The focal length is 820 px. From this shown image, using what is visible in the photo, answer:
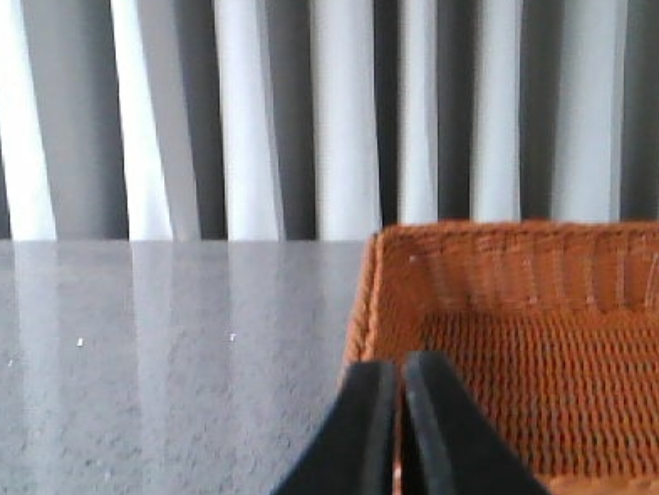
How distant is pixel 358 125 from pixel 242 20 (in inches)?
5.54

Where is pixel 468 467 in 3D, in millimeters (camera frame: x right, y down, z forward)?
(14, 22, 82)

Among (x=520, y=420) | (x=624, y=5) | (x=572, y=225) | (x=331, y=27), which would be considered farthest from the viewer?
(x=331, y=27)

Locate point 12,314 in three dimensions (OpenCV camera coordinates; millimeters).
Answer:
(-229, 48, 633)

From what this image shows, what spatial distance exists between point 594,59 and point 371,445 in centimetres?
69.9

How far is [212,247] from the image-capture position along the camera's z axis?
0.782 m

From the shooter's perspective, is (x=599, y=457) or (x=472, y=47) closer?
(x=599, y=457)

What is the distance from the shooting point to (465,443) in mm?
87

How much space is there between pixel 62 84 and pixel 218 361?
380 millimetres

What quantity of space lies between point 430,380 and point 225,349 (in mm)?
456

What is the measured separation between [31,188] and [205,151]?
163 mm

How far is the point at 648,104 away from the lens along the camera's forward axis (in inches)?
29.74

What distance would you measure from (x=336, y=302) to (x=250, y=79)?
0.830 feet

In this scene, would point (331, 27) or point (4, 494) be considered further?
point (331, 27)

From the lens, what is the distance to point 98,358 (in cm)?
54.8

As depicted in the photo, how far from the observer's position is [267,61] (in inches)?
30.00

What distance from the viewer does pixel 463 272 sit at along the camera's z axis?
56.8 centimetres

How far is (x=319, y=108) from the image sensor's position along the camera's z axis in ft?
2.567

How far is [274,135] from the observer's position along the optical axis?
781 millimetres

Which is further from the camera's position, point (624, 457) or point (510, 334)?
point (510, 334)

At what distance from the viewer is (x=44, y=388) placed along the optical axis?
0.511m

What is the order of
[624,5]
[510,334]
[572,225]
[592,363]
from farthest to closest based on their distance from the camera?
[624,5] → [572,225] → [510,334] → [592,363]

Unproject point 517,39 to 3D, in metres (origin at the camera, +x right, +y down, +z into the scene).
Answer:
(0.169, -0.187, 0.721)
